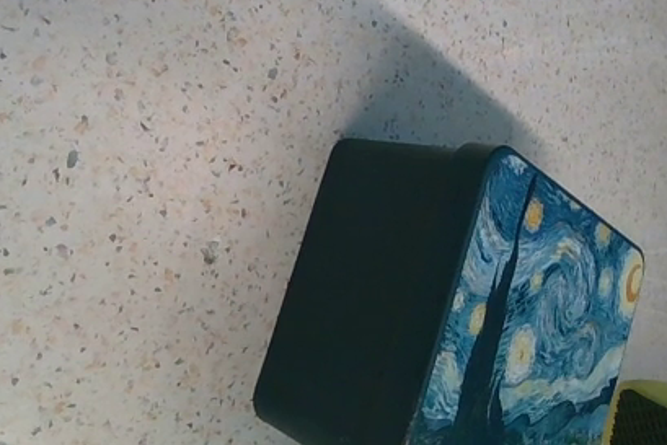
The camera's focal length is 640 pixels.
Ignoring left-right and up-down, how far ahead of the fingers along the gripper's axis is the starry-night box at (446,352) (centimetres)?
=> Approximately 9.4 centimeters
How far apart sideways are the gripper tips and the starry-night box, and in what direction (centimetres)?
=> Right by 5.2 centimeters
